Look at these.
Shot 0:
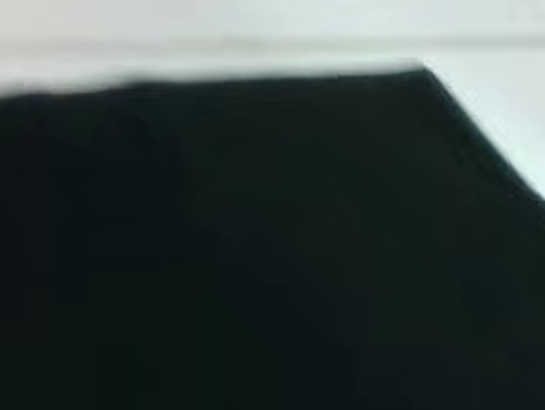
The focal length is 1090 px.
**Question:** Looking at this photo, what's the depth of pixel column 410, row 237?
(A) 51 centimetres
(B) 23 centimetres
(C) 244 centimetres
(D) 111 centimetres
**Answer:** A

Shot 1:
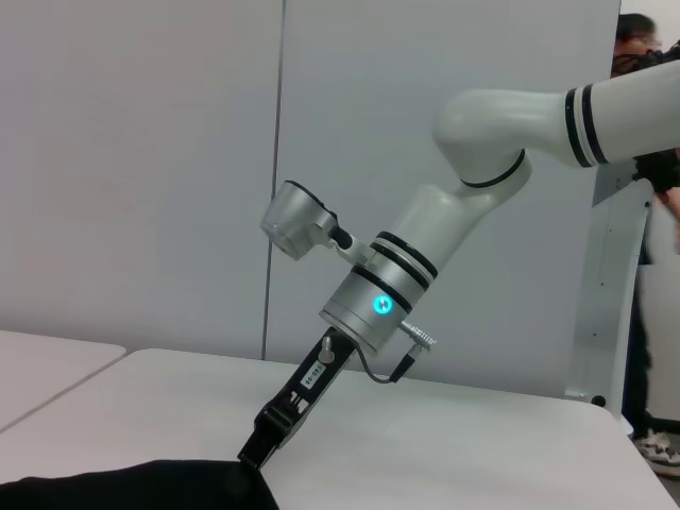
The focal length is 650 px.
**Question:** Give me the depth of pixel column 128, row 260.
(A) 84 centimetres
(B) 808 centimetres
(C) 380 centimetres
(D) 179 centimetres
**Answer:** A

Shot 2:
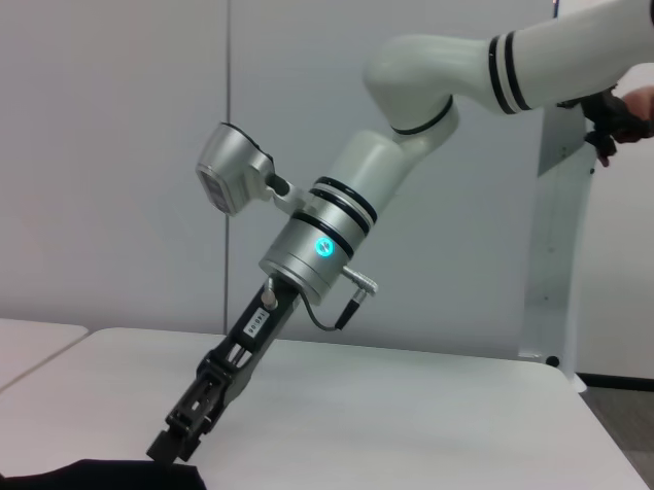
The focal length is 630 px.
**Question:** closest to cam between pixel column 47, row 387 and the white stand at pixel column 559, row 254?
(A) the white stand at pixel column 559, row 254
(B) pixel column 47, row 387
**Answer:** B

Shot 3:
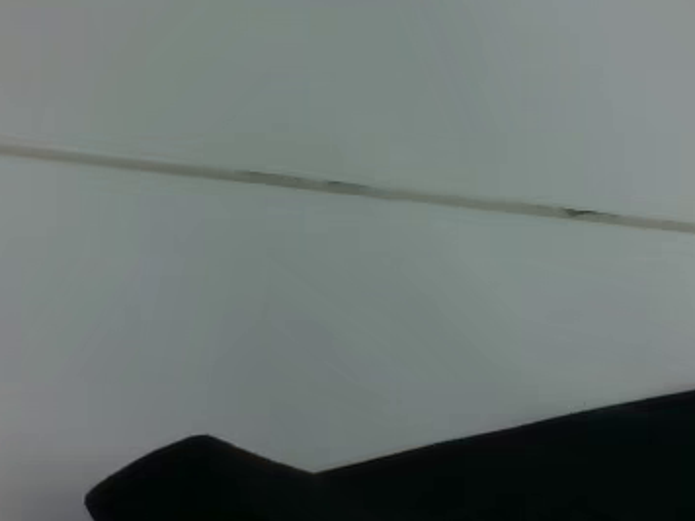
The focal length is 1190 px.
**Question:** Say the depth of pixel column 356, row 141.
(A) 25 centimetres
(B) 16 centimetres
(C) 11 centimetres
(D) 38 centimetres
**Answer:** D

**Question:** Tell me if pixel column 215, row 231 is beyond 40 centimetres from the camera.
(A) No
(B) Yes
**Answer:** A

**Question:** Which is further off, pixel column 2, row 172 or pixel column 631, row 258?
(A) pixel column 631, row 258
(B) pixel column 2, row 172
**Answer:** A

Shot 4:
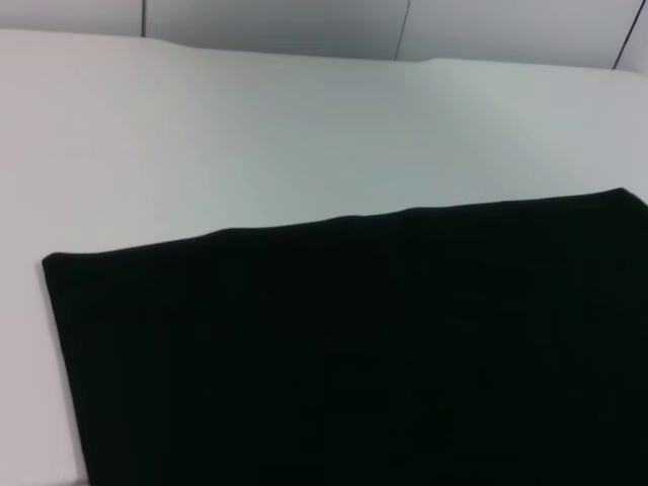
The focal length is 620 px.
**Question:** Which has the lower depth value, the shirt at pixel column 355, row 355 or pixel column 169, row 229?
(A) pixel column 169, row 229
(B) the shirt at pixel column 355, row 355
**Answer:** B

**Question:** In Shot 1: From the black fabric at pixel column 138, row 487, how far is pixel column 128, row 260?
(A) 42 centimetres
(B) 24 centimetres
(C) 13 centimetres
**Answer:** A

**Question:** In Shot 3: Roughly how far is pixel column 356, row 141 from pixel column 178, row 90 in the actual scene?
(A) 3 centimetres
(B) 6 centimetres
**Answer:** B

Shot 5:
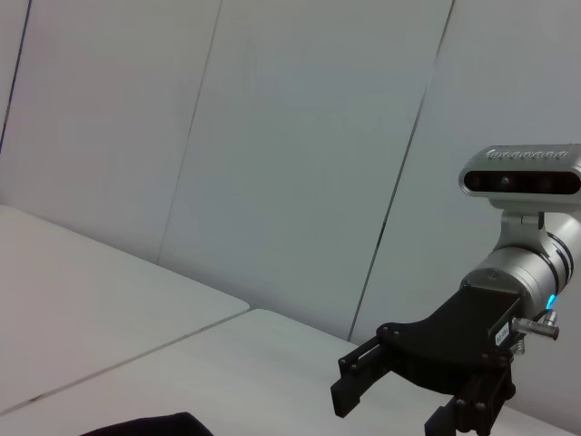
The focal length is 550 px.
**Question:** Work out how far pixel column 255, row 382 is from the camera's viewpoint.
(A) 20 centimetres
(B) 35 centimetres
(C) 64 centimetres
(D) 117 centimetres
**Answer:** C

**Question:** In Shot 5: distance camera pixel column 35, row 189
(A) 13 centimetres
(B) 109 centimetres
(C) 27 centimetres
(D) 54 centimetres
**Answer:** B

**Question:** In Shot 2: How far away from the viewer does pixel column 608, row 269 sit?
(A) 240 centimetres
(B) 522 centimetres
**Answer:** A

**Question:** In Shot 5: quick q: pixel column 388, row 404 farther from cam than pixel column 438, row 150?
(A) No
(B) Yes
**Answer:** A

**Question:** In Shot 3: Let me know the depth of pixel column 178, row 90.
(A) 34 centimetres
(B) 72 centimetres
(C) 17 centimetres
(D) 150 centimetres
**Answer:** A

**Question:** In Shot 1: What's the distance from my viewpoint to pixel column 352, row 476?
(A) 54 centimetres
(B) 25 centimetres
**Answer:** A

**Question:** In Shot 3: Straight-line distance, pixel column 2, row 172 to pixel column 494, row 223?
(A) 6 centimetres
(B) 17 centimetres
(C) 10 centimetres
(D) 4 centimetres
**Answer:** B

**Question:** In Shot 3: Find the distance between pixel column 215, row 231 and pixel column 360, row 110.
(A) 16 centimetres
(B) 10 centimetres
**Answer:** B

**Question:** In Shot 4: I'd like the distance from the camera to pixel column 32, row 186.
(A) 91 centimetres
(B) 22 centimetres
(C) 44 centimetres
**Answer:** C

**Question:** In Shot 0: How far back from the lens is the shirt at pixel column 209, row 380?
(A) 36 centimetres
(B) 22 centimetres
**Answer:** A

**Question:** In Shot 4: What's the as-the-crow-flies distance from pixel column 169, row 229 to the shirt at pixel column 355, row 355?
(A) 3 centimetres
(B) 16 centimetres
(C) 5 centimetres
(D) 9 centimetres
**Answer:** B

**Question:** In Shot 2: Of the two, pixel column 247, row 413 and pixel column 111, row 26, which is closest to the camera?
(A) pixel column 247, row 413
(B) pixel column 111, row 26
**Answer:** A

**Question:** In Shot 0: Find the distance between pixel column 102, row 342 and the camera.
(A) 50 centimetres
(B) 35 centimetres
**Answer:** B

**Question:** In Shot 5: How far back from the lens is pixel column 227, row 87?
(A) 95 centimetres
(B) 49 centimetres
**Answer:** A

